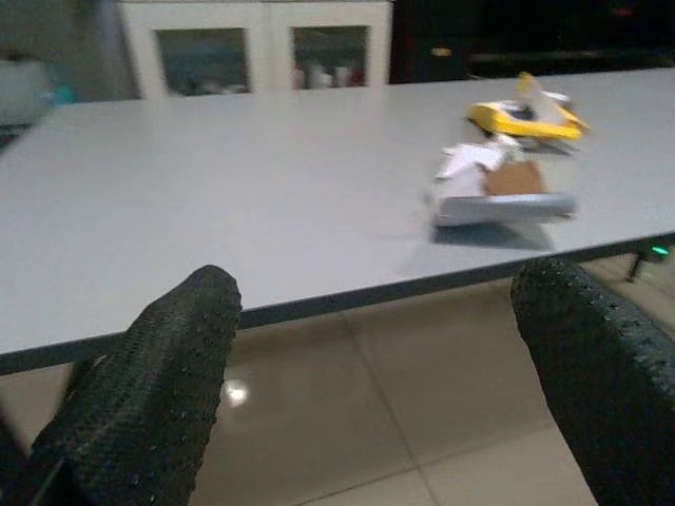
The spot at pixel [187, 381] and the spot at pixel [531, 250]: how much farther off is the second one? Measure in m. Round it. Just the number.

0.26

The spot at pixel [222, 278] and the spot at pixel [544, 102]: how much farther off is the second one? Measure in m. Round it. Just the number.

0.48

The spot at pixel [522, 313] and the spot at pixel [421, 232]: how much farther off is the second one? Measure in m. Round it. Just the number.

0.26

distance camera the spot at pixel [145, 34]
Measure in m. Round it. Just the number.

1.03

Measure how far the spot at pixel [421, 232] and the spot at pixel [145, 34] are from each other. Measure in m. Round it. Just the number.

1.00

